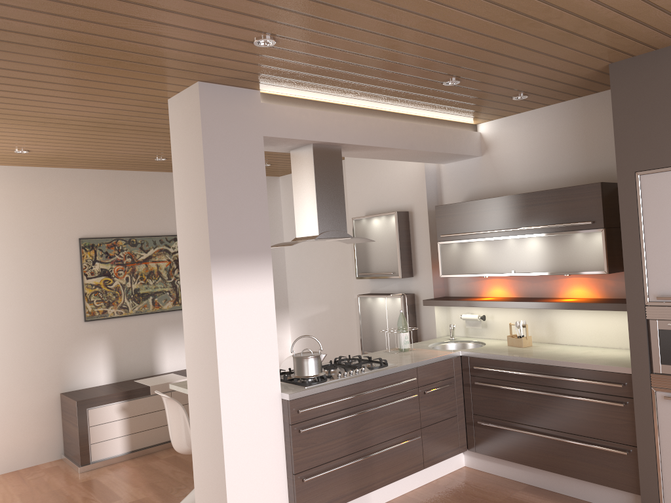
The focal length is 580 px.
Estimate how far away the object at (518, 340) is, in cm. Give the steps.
Opposite edges: (506, 337), (531, 337)
Actual size ≈ 18.9 cm
Size in the image = 531 - 506 = 25 px
Depth = focal length × actual size / size in the image = 580 × 18.9 / 25 = 438.5 cm
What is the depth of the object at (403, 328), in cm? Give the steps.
Opposite edges: (402, 309), (403, 351)
Actual size ≈ 32.9 cm
Size in the image = √((403 - 402)² + (351 - 309)²) = 42 px
Depth = focal length × actual size / size in the image = 580 × 32.9 / 42 = 454.3 cm
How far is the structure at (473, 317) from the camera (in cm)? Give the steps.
Opposite edges: (460, 316), (485, 317)
Actual size ≈ 21.4 cm
Size in the image = √((485 - 460)² + (317 - 316)²) = 25 px
Depth = focal length × actual size / size in the image = 580 × 21.4 / 25 = 496.5 cm
